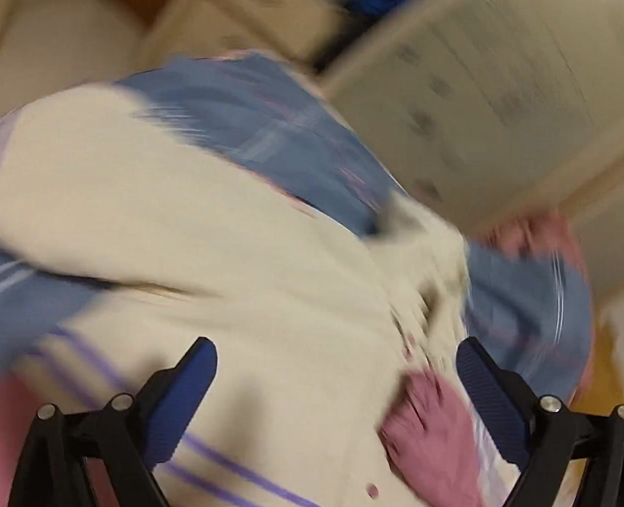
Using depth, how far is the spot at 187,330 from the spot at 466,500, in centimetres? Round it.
34
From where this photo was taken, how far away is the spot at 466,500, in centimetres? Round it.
23
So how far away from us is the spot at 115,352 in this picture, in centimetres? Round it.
13
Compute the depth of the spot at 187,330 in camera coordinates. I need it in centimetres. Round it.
17
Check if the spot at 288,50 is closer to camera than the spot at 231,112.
No.
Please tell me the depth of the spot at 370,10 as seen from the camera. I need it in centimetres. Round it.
69
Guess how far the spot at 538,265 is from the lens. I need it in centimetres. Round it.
74
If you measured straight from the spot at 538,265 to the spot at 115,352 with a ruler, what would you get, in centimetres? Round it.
100
